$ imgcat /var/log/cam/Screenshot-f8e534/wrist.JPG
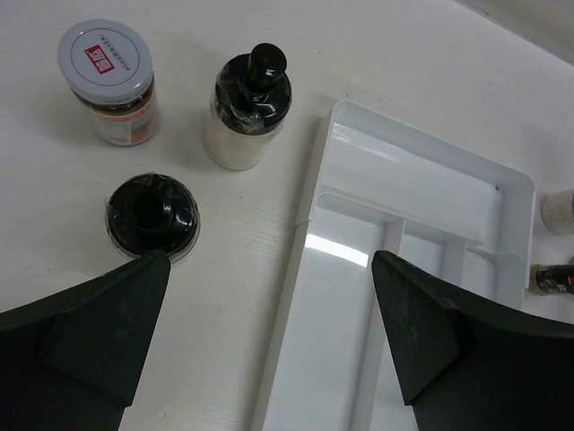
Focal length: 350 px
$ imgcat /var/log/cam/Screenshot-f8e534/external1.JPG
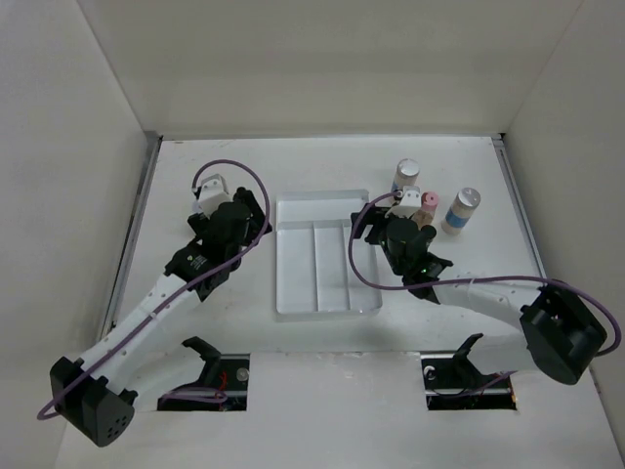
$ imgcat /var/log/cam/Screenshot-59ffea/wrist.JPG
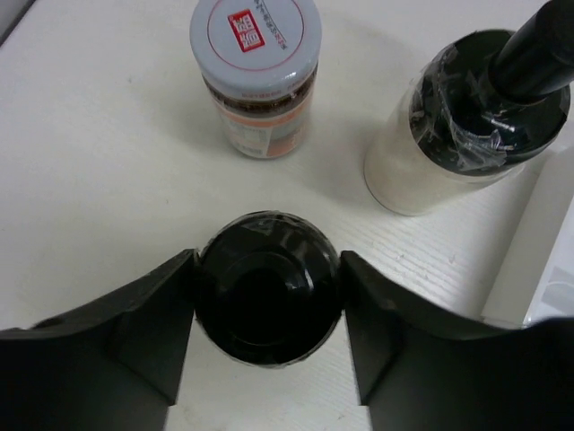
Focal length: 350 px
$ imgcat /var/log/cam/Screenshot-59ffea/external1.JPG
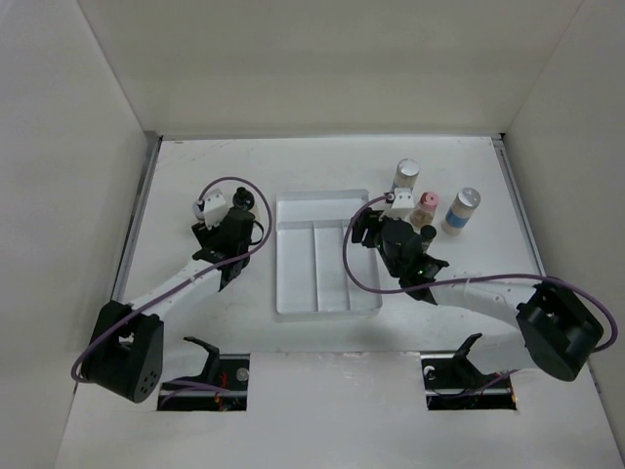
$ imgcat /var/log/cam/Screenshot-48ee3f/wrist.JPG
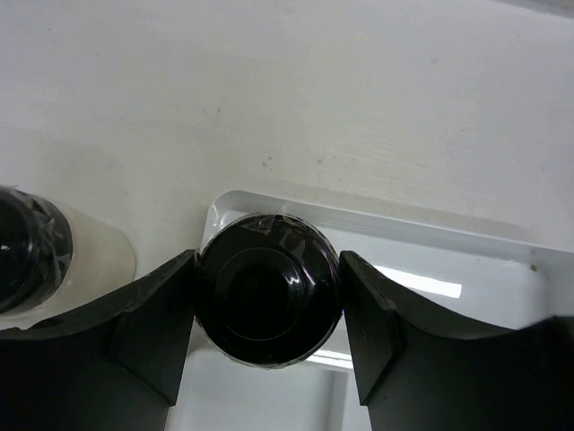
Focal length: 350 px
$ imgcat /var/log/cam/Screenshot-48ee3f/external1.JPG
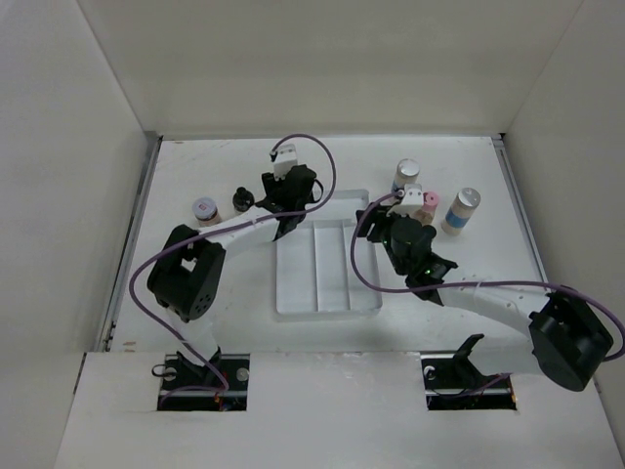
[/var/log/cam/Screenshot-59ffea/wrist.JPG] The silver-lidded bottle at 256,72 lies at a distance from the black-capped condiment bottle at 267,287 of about 0.099 m.
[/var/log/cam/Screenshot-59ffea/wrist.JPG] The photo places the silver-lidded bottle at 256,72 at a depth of 0.156 m.
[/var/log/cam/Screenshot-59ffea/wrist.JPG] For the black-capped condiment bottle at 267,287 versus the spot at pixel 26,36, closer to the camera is the black-capped condiment bottle at 267,287.
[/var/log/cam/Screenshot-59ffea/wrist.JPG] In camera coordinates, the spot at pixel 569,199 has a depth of 0.199 m.
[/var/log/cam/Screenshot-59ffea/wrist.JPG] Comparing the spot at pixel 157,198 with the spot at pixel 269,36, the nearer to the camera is the spot at pixel 269,36.
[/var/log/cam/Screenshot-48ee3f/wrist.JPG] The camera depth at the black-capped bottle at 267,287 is 0.112 m.
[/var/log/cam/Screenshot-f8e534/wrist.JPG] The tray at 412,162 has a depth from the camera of 0.416 m.
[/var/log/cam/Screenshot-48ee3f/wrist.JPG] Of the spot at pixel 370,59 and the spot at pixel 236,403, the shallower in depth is the spot at pixel 236,403.
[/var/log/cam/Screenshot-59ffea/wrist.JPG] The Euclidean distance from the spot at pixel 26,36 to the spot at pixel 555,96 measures 0.342 m.
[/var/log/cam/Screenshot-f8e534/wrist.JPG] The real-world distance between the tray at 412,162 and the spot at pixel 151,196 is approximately 0.322 m.
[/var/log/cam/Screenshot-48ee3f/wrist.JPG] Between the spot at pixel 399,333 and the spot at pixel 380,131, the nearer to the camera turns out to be the spot at pixel 399,333.
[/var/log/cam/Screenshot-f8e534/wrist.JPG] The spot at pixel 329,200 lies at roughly 0.356 m from the camera.
